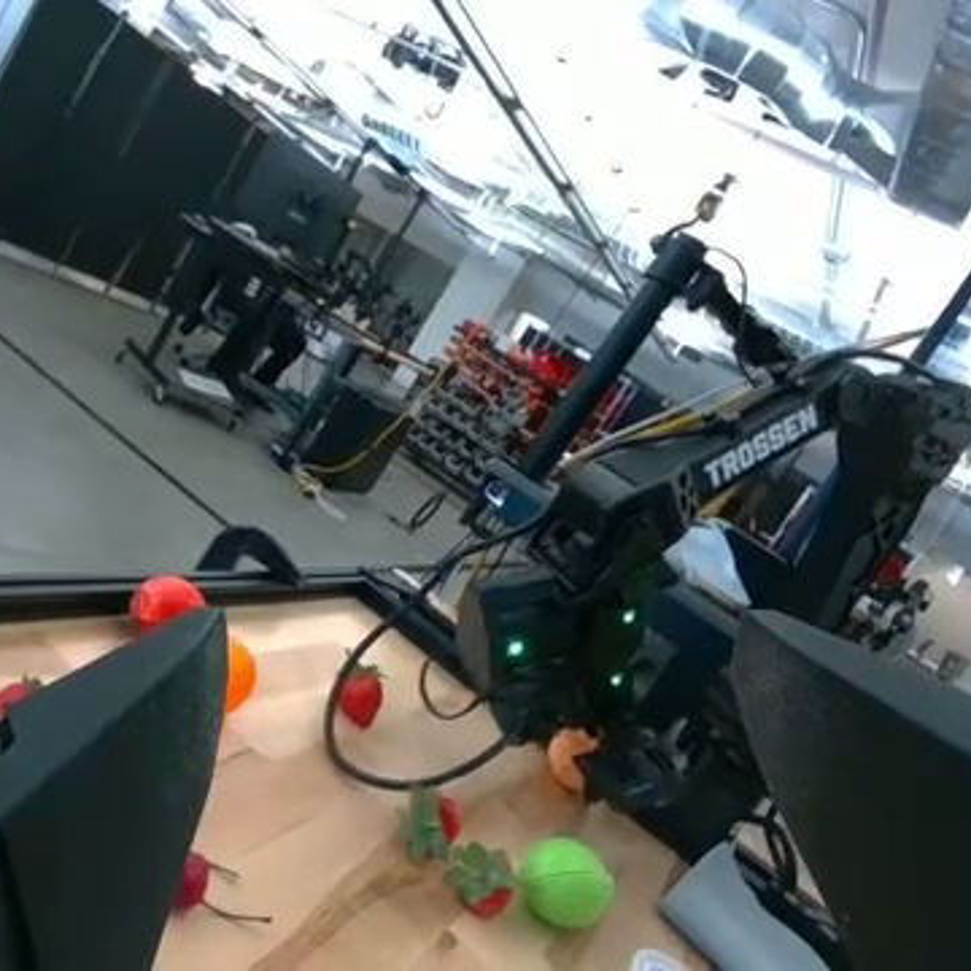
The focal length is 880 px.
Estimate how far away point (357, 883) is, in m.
0.45
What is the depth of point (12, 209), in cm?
454.7
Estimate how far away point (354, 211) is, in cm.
473.1
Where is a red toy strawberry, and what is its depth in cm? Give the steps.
Pixel: (481, 877)
Edges: (455, 850), (508, 903)
Size in pixels = √((508 − 455)² + (903 − 850)²) = 75 px
Real size ≈ 4.1 cm
Depth = focal length × real size ÷ size in pixels = 880 × 4.1 ÷ 75 = 48.1 cm
